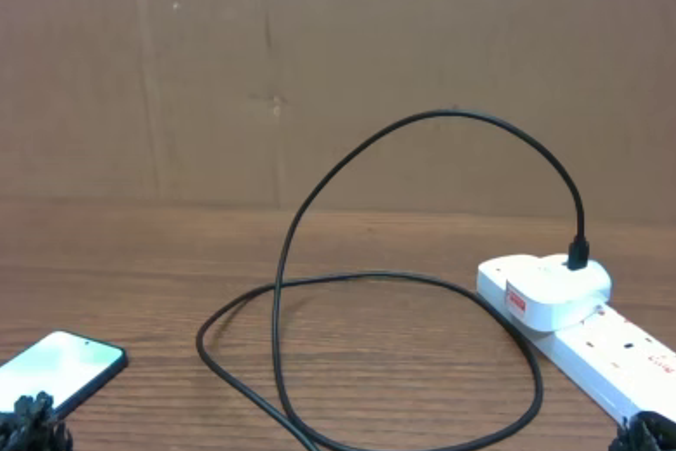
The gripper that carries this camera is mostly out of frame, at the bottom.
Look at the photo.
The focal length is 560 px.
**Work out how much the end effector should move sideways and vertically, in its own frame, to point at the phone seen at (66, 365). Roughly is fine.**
20 cm to the left and 18 cm down

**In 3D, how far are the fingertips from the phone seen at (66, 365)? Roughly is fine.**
36 cm

